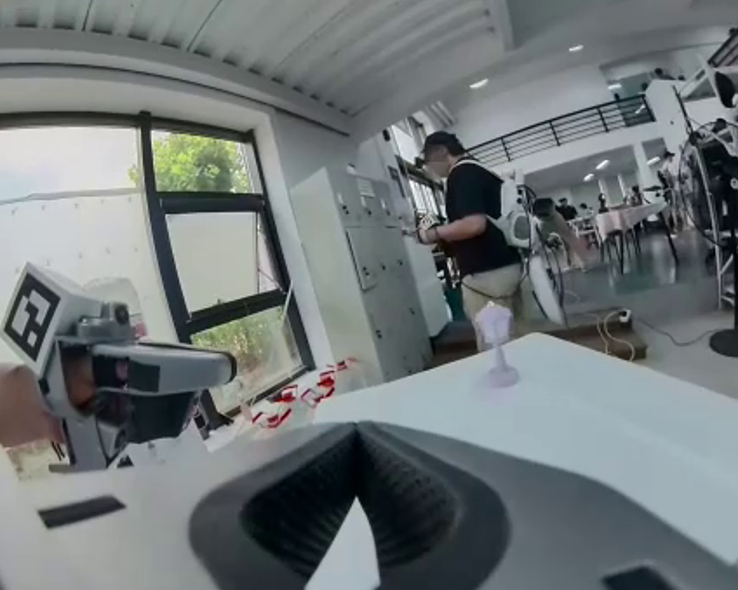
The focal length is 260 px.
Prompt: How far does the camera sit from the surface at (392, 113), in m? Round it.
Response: 2.5

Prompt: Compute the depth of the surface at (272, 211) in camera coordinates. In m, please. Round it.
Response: 2.1

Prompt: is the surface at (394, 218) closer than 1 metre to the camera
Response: Nope

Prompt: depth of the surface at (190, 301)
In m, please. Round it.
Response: 1.5

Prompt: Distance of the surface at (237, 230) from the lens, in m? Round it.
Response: 1.9

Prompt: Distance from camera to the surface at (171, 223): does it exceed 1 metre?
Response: Yep

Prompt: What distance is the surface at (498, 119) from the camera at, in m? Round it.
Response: 5.7

